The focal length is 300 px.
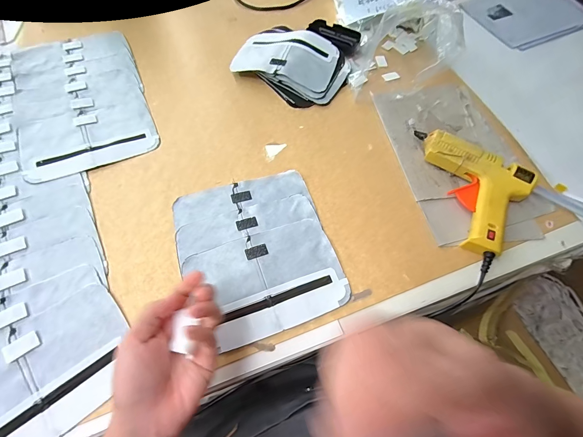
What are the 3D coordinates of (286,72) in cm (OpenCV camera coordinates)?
(-1.0, -25.7, 53.2)

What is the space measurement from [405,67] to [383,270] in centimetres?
43.5

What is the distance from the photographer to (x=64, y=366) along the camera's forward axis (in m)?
0.333

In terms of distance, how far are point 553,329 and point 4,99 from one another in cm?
160.3

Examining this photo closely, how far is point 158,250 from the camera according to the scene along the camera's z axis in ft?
1.331

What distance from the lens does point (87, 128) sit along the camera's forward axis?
499mm

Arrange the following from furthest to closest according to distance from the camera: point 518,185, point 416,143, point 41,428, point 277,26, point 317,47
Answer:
point 277,26, point 317,47, point 416,143, point 518,185, point 41,428

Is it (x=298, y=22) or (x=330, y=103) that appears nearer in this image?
(x=330, y=103)

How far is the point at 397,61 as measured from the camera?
0.611 metres

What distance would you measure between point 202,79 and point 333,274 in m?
0.444

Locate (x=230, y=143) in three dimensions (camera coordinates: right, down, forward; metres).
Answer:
(-0.101, -0.124, 0.498)

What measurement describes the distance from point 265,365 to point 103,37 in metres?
0.707

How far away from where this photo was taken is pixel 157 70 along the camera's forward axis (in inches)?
22.92

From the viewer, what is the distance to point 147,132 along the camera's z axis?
1.646 feet

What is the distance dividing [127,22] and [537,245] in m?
0.868

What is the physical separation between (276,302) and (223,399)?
197 millimetres

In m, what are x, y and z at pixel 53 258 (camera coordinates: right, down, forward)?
(-0.307, 0.052, 0.388)

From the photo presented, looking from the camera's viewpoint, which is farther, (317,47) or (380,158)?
(317,47)

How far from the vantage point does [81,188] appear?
0.441m

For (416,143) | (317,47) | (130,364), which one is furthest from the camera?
(317,47)

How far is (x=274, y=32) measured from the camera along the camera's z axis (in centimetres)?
61.7

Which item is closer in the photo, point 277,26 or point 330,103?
point 330,103

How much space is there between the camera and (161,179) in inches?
18.11
